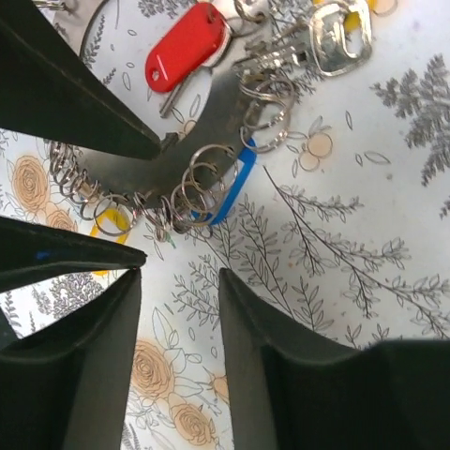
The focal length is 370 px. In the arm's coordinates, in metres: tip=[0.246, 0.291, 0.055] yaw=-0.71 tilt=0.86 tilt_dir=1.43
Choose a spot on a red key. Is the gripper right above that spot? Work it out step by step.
Red key: pixel (195, 37)
Where the gripper would land: (224, 254)
Offset right in the picture ~ -0.010 m
Offset up in the picture ~ 0.099 m
Picture right, in the arm's axes = (cos(yaw), sin(yaw)) = (cos(-0.71), sin(-0.71)) = (0.758, -0.652)
Picture up, in the arm's axes = (-sin(yaw), cos(yaw)) = (0.652, 0.758)
Move = offset right * picture right + offset up * picture up = -0.010 * (0.758, -0.652) + 0.099 * (0.652, 0.758) = (0.057, 0.082) m
Target = tip + move = (0.246, 0.291) + (0.057, 0.082) = (0.303, 0.373) m
Distance to move = sqrt(0.057**2 + 0.082**2) = 0.100 m
Lined up (within 0.02 m)? 0.100 >= 0.02, so no
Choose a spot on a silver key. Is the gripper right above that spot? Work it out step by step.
Silver key: pixel (214, 60)
Where the gripper would land: (224, 254)
Offset right in the picture ~ -0.004 m
Offset up in the picture ~ 0.090 m
Picture right, in the arm's axes = (cos(yaw), sin(yaw)) = (cos(-0.71), sin(-0.71)) = (0.758, -0.652)
Picture up, in the arm's axes = (-sin(yaw), cos(yaw)) = (0.652, 0.758)
Move = offset right * picture right + offset up * picture up = -0.004 * (0.758, -0.652) + 0.090 * (0.652, 0.758) = (0.056, 0.071) m
Target = tip + move = (0.246, 0.291) + (0.056, 0.071) = (0.302, 0.362) m
Distance to move = sqrt(0.056**2 + 0.071**2) = 0.090 m
Lined up (within 0.02 m)? 0.090 >= 0.02, so no
